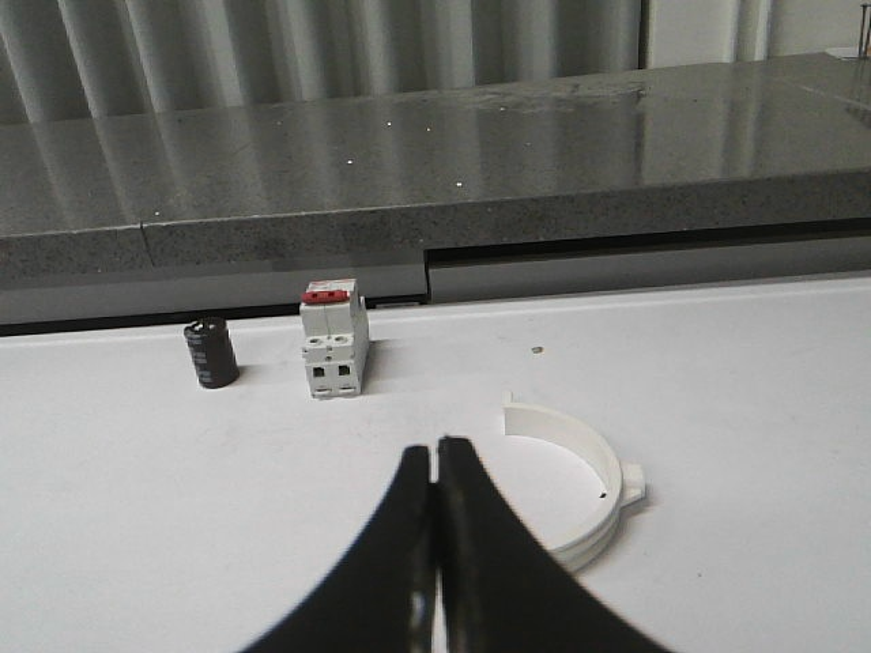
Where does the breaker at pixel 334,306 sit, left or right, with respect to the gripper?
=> left
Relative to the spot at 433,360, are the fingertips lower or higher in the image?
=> lower
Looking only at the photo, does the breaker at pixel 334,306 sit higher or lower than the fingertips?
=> higher
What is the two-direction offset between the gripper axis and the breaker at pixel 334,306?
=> left: 0.073m, then down: 0.089m
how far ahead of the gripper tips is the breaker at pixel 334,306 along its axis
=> 0.335m
